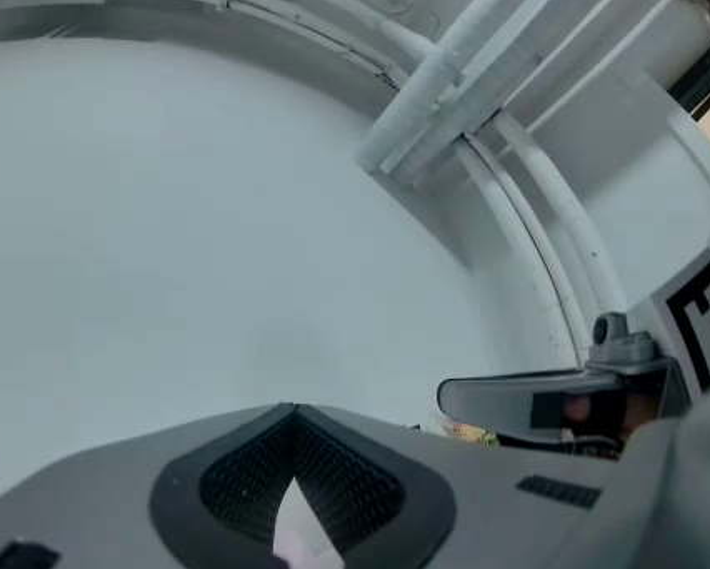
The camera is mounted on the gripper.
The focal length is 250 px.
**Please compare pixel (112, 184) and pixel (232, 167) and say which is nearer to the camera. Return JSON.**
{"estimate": "pixel (112, 184)"}

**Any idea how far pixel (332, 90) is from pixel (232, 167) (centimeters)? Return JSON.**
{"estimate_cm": 116.3}

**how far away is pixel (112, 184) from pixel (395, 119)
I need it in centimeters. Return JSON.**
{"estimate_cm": 94.4}

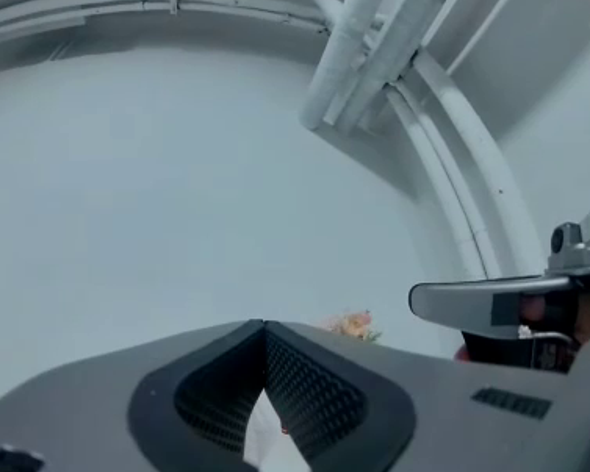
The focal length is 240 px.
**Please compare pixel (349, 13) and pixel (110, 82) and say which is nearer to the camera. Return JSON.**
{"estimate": "pixel (349, 13)"}

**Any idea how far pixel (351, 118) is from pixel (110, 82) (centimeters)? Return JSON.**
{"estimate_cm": 129.3}

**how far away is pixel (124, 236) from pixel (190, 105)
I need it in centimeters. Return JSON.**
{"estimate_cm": 69.7}

